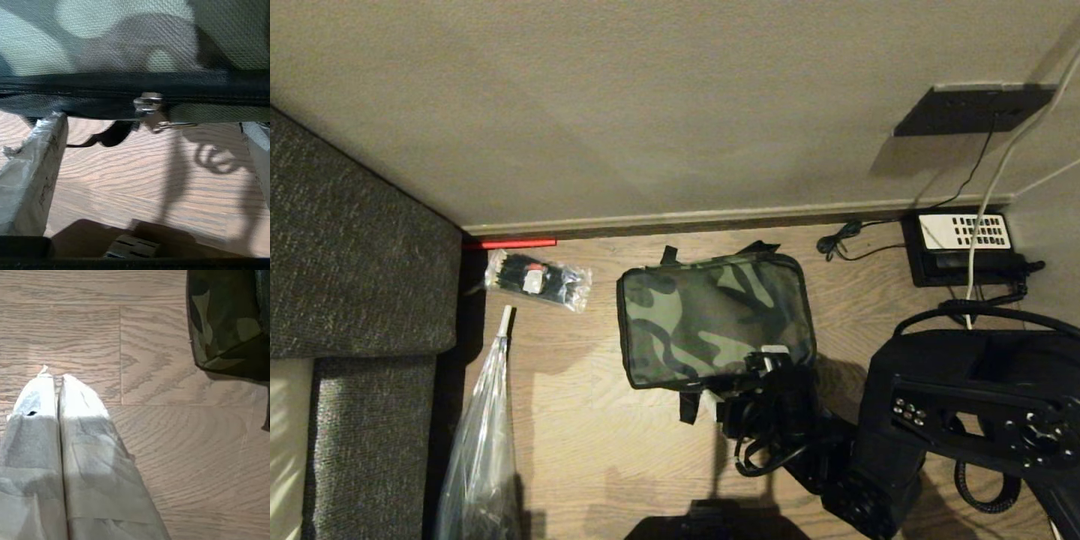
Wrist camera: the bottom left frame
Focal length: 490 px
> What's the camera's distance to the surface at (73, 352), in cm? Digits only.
64.9
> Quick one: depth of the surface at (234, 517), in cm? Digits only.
66.9
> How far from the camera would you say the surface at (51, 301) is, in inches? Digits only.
25.7
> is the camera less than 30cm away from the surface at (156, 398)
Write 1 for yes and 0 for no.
0
